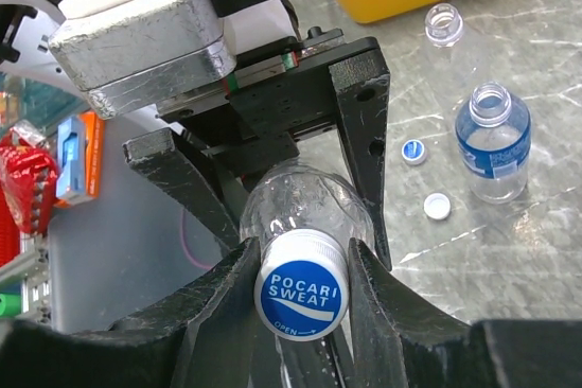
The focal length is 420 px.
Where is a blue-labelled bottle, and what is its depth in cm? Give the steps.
Location: (493, 125)
Edges: (458, 142), (530, 142)
Apparent size = 530 - 458 = 72 px
Actual size ≈ 6.1 cm
Depth = focal length · actual size / apparent size = 420 · 6.1 / 72 = 35.6 cm
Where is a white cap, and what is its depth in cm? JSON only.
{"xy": [412, 148], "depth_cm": 54.0}
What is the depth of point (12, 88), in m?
1.03
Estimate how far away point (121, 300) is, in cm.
69.4
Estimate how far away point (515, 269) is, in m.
0.47
